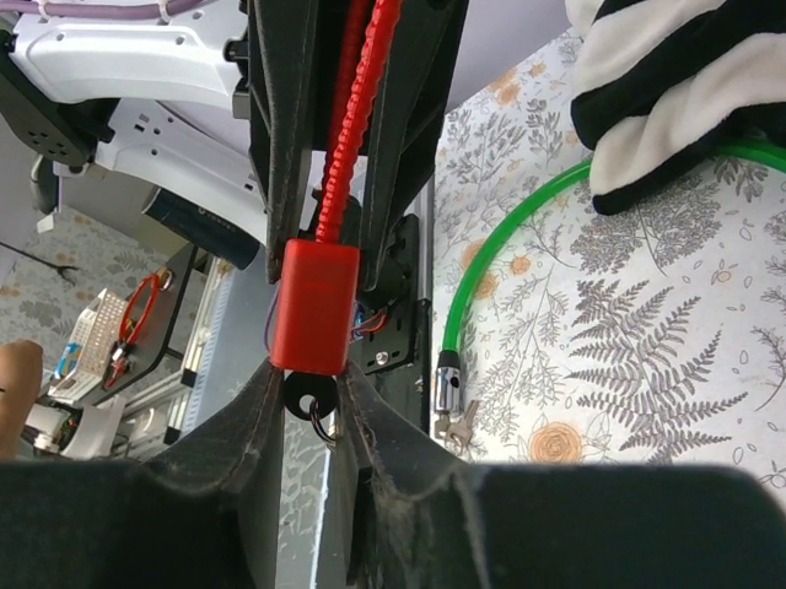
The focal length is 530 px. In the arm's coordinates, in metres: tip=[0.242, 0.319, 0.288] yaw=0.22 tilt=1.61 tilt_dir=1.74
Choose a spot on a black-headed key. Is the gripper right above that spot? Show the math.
Black-headed key: at (307, 395)
Spot straight below the gripper: (700, 573)
Offset right in the picture ~ 0.002 m
Offset up in the picture ~ -0.012 m (measured parallel to the ground, though from here the point appears above the landing spot)
Picture right, in the arm's axes = (cos(yaw), sin(yaw)) = (cos(0.22), sin(0.22)) = (0.976, 0.218)
Picture up, in the arm's axes = (-sin(yaw), cos(yaw)) = (-0.218, 0.976)
Move = offset right * picture right + offset up * picture up = 0.002 * (0.976, 0.218) + (-0.012) * (-0.218, 0.976) = (0.005, -0.011) m
Target = tip + move = (0.242, 0.319) + (0.005, -0.011) = (0.247, 0.308) m
Distance to move = sqrt(0.005**2 + (-0.011)**2) = 0.012 m
Lined up (within 0.02 m)? 0.012 < 0.02, so yes
